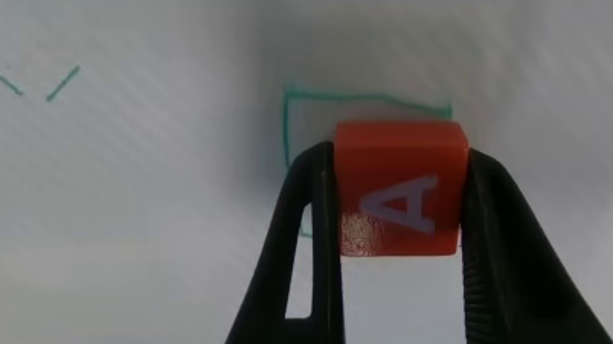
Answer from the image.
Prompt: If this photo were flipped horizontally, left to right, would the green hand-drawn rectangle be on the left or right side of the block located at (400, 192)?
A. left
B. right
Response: B.

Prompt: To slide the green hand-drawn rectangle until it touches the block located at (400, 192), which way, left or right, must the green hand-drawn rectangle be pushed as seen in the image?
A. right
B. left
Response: A.

